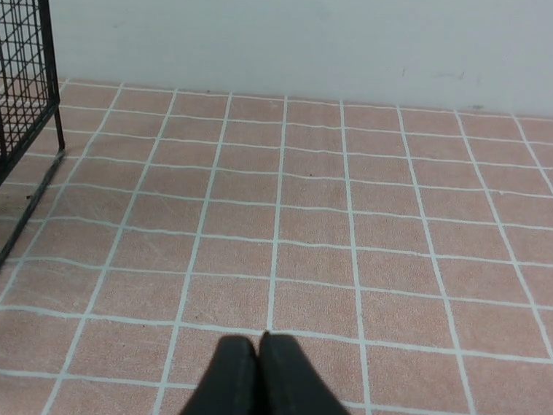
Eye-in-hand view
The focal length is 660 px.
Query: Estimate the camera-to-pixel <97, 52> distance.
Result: About 591 millimetres
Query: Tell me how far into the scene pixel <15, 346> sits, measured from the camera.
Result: About 326 millimetres
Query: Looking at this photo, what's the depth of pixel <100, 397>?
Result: About 305 millimetres
